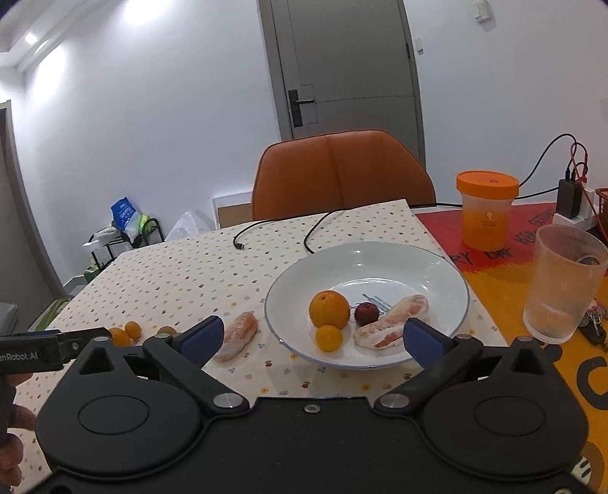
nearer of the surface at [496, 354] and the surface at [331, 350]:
the surface at [496, 354]
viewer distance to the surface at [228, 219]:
1.73 m
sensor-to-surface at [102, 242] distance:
1.63 m
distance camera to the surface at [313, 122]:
1.53 m
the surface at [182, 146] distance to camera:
1.58 m
